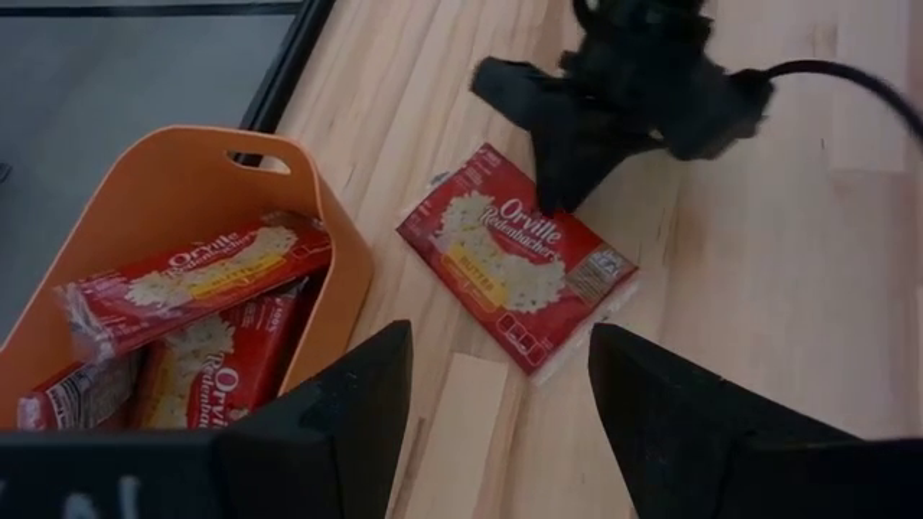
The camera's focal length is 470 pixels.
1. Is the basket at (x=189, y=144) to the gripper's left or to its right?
left
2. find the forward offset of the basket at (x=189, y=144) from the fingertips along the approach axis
9.9 in
